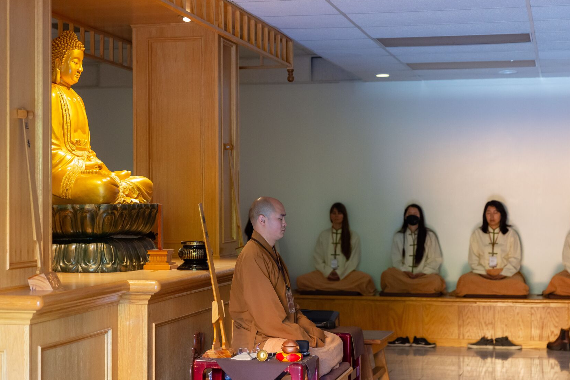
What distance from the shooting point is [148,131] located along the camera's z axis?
16.7ft

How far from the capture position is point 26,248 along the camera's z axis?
296cm

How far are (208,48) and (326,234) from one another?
11.5 feet

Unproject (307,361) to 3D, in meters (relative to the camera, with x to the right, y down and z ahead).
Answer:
(0.09, 0.73, 3.38)

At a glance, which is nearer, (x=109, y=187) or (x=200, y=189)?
(x=109, y=187)

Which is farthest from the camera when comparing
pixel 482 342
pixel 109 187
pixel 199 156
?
pixel 482 342

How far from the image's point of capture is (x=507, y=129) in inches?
312

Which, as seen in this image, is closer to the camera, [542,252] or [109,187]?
[109,187]

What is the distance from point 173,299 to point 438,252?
15.1 feet

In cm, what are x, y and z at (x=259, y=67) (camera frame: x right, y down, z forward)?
(-18, -88, 565)

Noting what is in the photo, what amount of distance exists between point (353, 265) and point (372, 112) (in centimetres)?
160

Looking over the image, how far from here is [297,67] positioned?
8.18 m

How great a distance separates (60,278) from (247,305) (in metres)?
0.86

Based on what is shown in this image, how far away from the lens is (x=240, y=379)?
334cm

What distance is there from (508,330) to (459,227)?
123cm

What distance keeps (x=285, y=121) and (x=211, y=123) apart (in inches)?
132

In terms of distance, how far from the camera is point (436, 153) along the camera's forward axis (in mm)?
8082

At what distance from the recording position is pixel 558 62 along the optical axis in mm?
6609

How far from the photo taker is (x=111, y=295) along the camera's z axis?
132 inches

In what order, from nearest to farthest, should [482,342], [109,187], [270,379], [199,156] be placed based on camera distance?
[270,379] < [109,187] < [199,156] < [482,342]

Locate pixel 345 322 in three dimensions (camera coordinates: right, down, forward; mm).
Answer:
(578, 1260, 7535)

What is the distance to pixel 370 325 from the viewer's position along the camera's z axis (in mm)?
7494

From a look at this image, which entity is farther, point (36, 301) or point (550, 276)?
point (550, 276)
